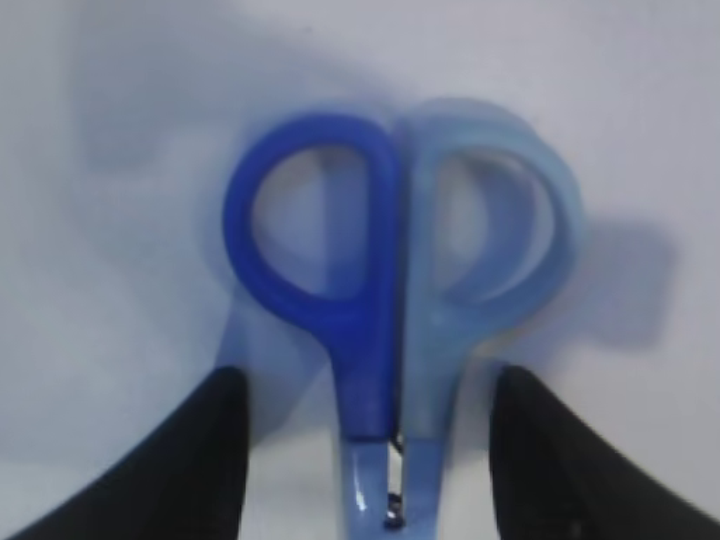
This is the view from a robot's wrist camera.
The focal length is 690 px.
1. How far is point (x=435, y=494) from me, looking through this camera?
Estimated at 12.9 cm.
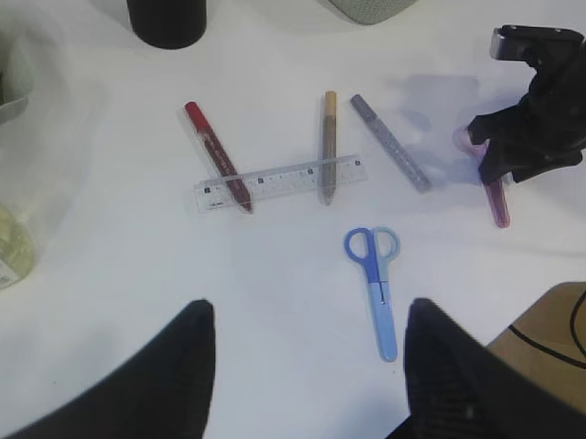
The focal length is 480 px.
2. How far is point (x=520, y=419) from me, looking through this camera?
Estimated at 7.1 cm.
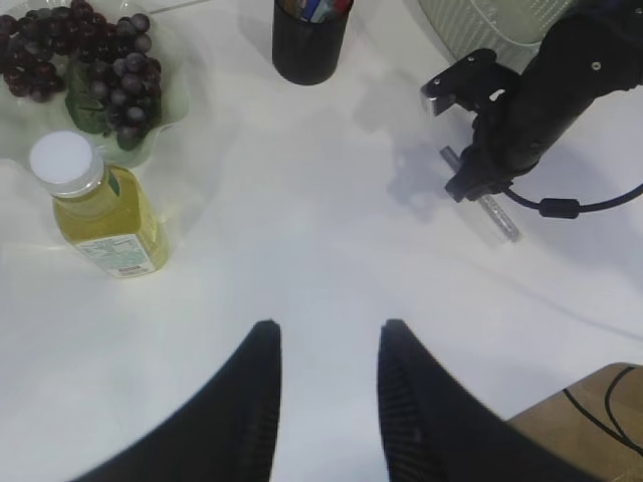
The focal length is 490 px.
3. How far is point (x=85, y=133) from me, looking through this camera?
Estimated at 53.2 cm.
